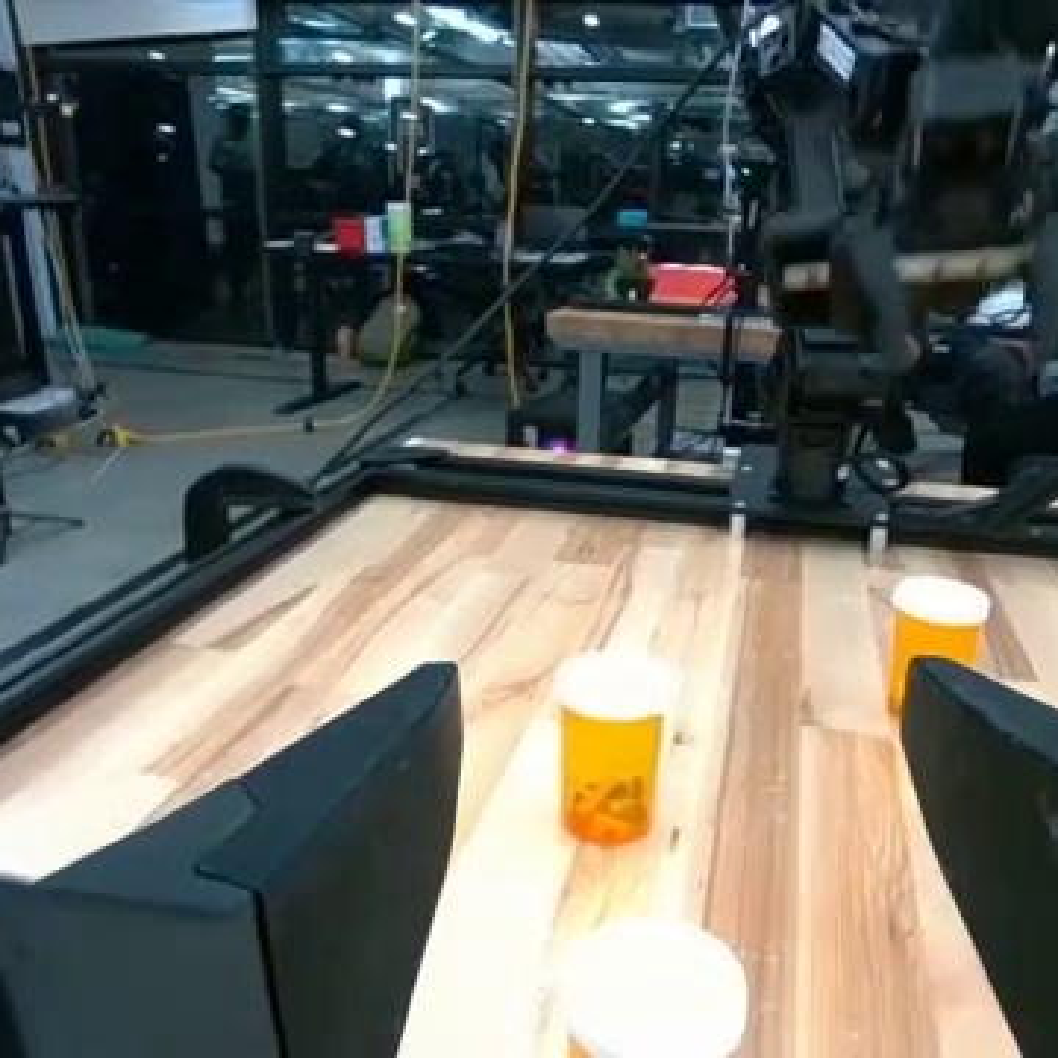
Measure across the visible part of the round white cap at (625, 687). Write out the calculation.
Real size ~ 4.8 cm
Edges: (557, 680), (677, 693)
Apparent size = sqrt((677 - 557)**2 + (693 - 680)**2) = 121 px
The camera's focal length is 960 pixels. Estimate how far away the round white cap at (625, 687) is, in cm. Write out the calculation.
Distance = focal length * real size / apparent size = 960 * 4.8 / 121 = 38.1 cm
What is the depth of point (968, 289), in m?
0.466
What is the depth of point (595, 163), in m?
3.970
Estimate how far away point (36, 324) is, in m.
3.393
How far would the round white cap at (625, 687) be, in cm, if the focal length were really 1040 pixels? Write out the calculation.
Distance = focal length * real size / apparent size = 1040 * 4.8 / 121 = 41.3 cm
